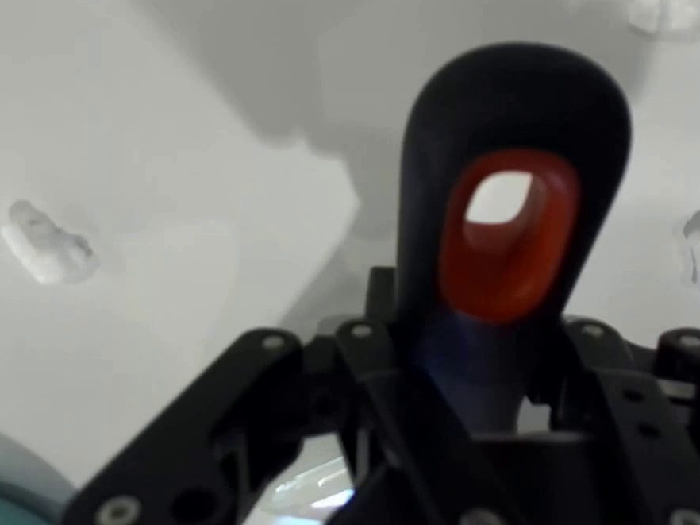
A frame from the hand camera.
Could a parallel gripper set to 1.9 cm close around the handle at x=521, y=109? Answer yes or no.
No.

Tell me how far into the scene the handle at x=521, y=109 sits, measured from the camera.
Around 9.2 cm.

